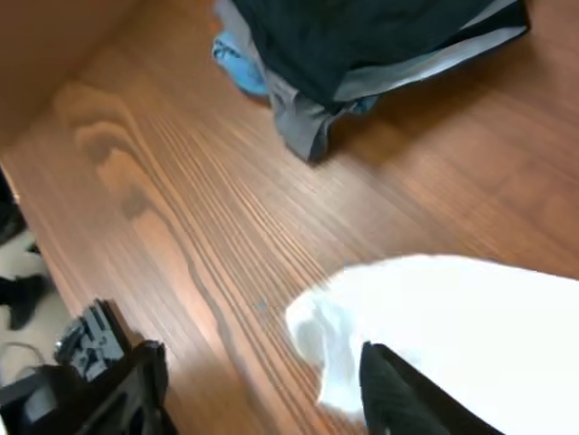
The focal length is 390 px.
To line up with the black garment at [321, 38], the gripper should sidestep right.
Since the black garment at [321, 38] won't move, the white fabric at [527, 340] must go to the left in the image to meet it.
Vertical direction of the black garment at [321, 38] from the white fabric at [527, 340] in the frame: up
